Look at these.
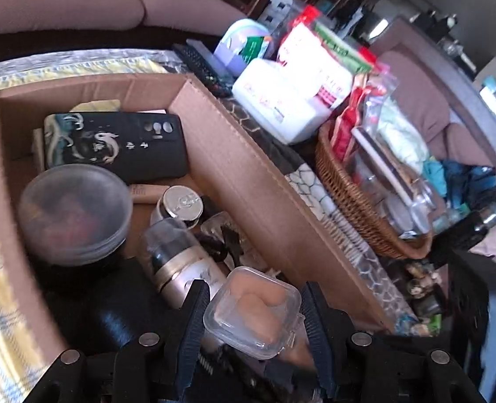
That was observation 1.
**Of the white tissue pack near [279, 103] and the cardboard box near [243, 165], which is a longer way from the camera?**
Farther: the white tissue pack

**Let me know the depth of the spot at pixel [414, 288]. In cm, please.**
That's 45.3 centimeters.

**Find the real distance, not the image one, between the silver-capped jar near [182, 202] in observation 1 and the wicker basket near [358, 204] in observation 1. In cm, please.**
Looks like 27.8 centimeters.

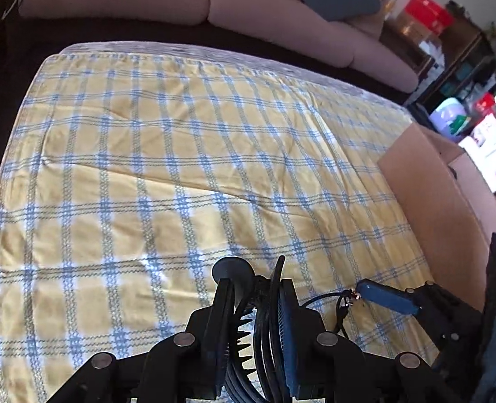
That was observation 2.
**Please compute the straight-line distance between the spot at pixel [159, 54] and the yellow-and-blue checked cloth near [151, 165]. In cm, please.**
Somewhere around 20.1 centimeters.

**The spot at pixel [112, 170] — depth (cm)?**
The depth is 18.8 centimeters.

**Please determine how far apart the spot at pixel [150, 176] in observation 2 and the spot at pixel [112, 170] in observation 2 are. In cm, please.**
It comes to 3.0 centimeters.

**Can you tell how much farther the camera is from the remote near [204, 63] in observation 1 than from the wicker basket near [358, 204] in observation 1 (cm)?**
9.6 centimeters more distance.

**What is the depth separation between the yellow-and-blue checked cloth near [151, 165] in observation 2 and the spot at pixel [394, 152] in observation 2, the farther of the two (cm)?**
Roughly 12.1 centimeters.

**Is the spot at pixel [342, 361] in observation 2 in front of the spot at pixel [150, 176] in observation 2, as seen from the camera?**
yes

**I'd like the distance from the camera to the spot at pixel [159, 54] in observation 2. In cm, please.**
Close to 31.0 centimeters.

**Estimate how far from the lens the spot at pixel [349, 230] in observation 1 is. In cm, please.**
It's 43.0 centimeters away.

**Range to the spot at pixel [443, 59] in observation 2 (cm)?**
155.8 centimeters from the camera.

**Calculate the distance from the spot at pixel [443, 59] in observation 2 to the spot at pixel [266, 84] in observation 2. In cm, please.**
Straight line: 221.9 centimeters.

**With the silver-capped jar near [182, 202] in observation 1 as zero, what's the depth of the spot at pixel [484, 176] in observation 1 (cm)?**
By about 82.1 centimeters.

